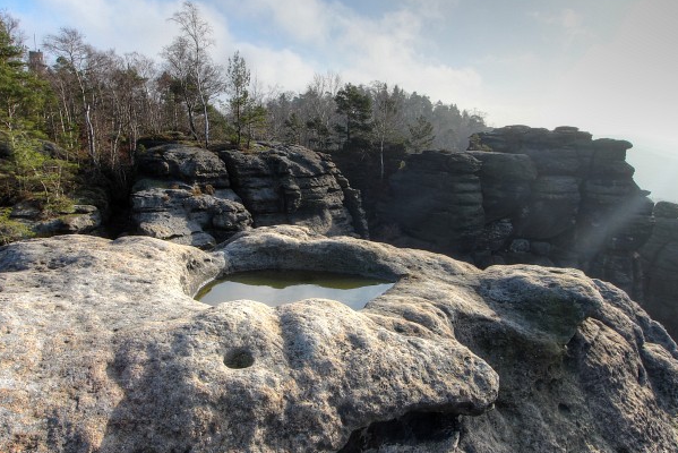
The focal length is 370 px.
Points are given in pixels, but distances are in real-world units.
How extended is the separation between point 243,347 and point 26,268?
17.9 feet

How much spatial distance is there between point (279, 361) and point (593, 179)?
40.3 meters

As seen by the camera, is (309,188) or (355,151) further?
(355,151)

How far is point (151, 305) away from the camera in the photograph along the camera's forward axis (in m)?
6.88

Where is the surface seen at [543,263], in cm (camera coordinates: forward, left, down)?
(3512, -1898, 338)

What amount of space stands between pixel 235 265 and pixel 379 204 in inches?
1162

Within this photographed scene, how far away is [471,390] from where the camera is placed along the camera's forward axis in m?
6.26

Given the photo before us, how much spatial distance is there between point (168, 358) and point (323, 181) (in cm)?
2773

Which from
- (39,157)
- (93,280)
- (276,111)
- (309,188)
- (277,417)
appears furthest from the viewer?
(276,111)

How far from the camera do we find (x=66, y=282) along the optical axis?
713cm

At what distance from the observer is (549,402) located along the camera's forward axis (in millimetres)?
7893

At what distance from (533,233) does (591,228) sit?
5012 millimetres

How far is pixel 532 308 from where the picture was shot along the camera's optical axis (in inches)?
336

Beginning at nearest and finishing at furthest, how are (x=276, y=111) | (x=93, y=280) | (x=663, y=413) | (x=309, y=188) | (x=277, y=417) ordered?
(x=277, y=417) → (x=93, y=280) → (x=663, y=413) → (x=309, y=188) → (x=276, y=111)

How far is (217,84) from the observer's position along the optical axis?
33487 mm

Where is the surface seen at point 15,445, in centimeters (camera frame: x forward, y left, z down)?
(418, 363, 245)

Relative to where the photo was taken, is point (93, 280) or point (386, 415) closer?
point (386, 415)

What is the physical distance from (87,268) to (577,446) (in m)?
10.5

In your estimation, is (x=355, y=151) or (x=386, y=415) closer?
(x=386, y=415)

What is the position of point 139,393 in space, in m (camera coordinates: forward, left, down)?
(4.86, 2.59, 2.16)

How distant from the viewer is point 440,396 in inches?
236

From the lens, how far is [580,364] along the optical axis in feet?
27.7

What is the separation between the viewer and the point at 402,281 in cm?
999
